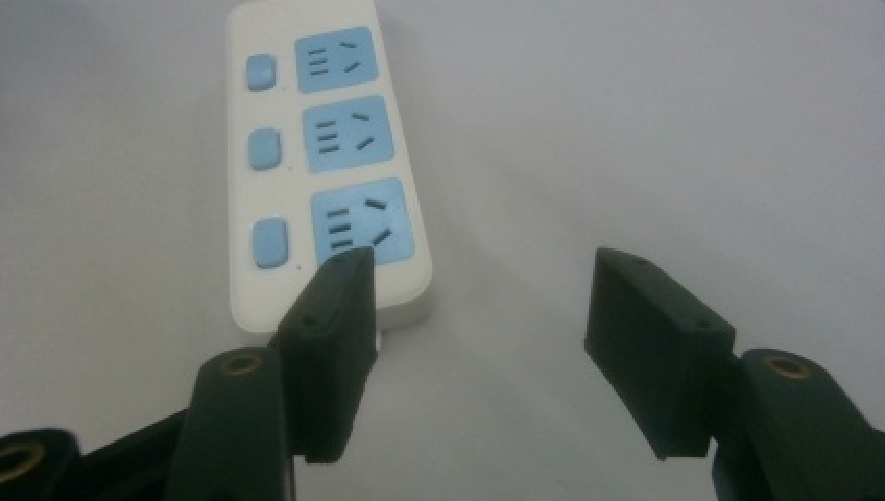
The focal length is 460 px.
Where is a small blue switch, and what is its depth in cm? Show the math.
Position in the image: (268, 230)
Endpoints: (253, 243), (286, 243)
Size in the image = 286 - 253 = 33 px
Real size: about 1.2 cm
Distance from the camera = focal length * real size / size in the image = 460 * 1.2 / 33 = 16.7 cm
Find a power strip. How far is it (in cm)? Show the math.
Position in the image: (320, 182)
Endpoints: (227, 167), (409, 163)
Size in the image = sqrt((409 - 227)^2 + (167 - 163)^2) = 182 px
Real size: about 7.2 cm
Distance from the camera = focal length * real size / size in the image = 460 * 7.2 / 182 = 18.2 cm
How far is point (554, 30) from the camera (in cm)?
24.4
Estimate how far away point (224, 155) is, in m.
0.22
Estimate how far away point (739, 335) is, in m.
0.17
